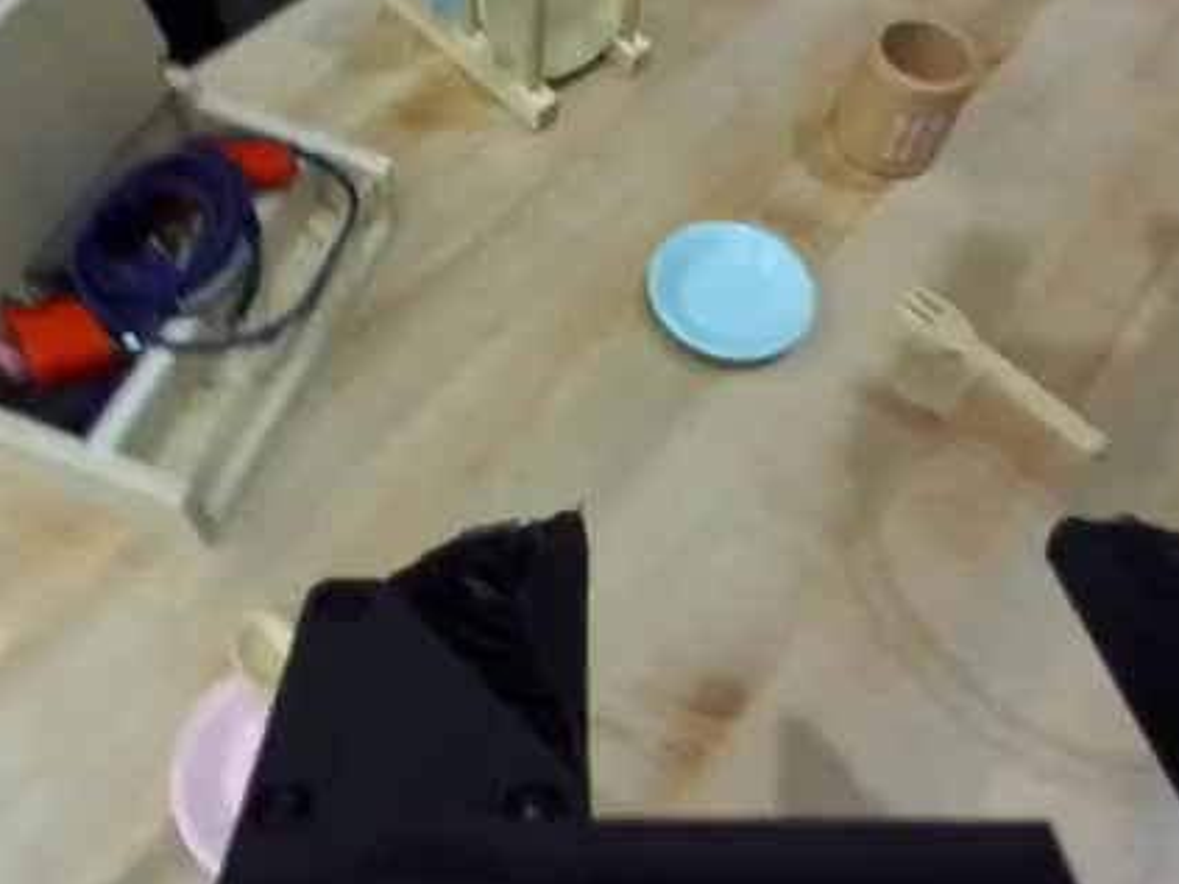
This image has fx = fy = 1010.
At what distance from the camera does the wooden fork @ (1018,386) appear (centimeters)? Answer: 47.9cm
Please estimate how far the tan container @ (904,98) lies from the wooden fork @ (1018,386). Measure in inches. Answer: 5.9in
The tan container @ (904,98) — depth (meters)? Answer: 0.494m
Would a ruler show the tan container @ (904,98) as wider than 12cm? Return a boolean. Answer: false
